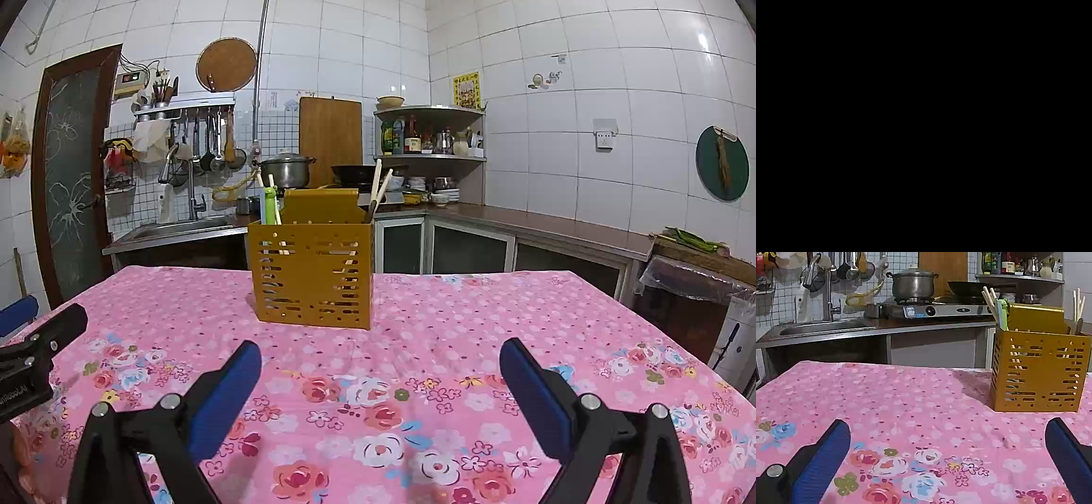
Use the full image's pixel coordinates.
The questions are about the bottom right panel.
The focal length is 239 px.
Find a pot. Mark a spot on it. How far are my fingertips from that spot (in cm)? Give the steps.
Where the fingertips would meet: at (945, 417), depth ~ 13.1 cm
Pot: at (913, 284), depth ~ 127.0 cm
Ahead = object depth - fingertip depth = 127.0 - 13.1 = 113.9 cm
Right of the fingertips ~ -18.3 cm
Down from the fingertips ~ -42.4 cm
Distance = sqrt(ahead**2 + right**2 + down**2) = sqrt(113.9**2 + (-18.3)**2 + (-42.4)**2) = 122.9 cm
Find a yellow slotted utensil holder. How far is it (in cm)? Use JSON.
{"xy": [1041, 371], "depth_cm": 34.6}
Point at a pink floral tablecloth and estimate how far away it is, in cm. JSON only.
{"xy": [907, 417], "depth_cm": 33.4}
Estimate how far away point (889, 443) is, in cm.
27.2
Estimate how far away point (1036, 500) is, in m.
0.19
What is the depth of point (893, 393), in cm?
40.9
